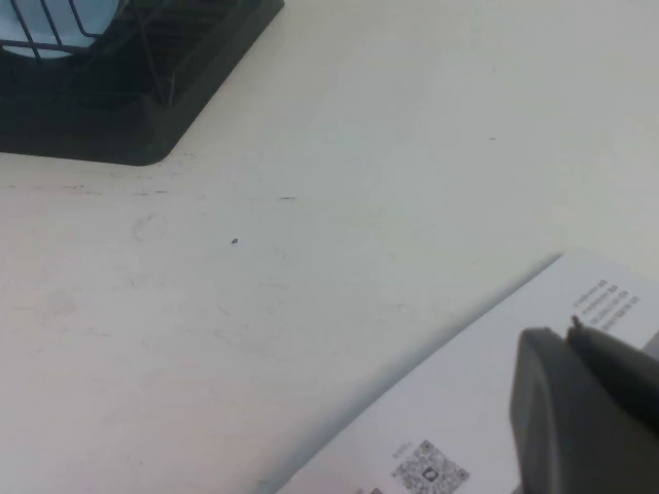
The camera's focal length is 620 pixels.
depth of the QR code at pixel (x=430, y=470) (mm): 229
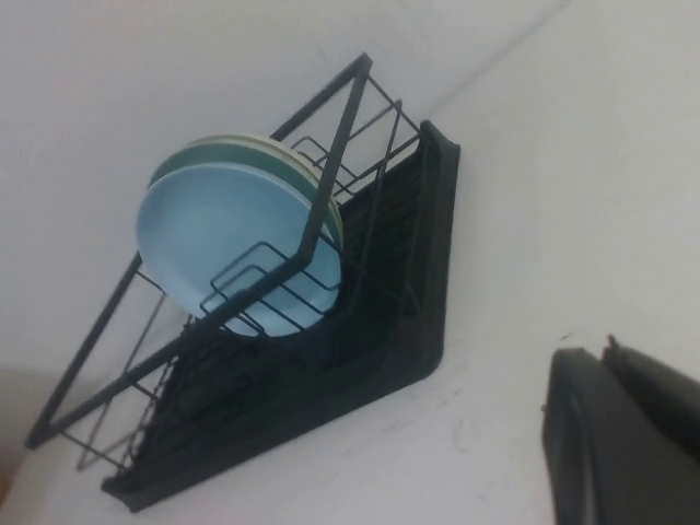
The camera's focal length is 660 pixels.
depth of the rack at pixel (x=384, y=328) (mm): 473
